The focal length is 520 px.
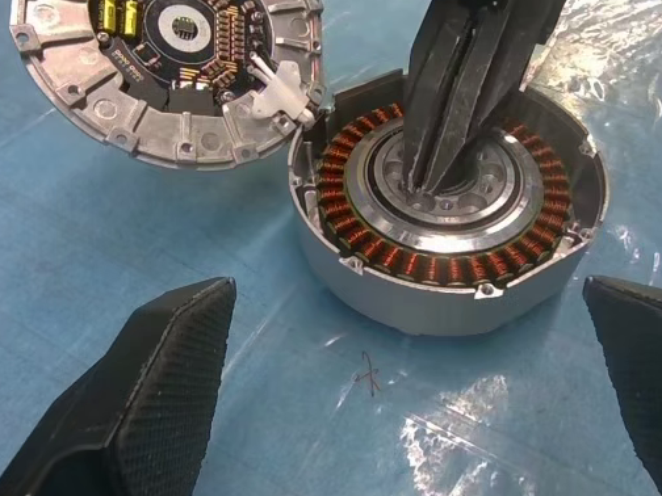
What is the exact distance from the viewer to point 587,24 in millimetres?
239

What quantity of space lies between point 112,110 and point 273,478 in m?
0.11

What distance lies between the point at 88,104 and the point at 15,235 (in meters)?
0.08

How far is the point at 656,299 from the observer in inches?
3.14

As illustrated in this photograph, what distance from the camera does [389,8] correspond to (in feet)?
0.86

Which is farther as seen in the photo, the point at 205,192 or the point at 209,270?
the point at 205,192

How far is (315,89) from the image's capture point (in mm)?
170

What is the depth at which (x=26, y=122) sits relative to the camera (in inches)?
8.95

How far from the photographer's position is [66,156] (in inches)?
8.34

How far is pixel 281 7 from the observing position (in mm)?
172

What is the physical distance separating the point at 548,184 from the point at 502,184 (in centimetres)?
1.4

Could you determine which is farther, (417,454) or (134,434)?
(417,454)

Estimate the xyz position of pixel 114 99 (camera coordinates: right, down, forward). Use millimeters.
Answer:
(-60, -41, 144)

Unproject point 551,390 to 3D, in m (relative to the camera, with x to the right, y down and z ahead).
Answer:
(0.060, 0.039, 0.137)

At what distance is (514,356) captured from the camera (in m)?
0.14

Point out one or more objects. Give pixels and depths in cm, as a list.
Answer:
- housing [449, 223]: 14.4 cm

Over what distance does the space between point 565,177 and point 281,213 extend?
0.09 m

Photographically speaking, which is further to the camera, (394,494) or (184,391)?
(394,494)
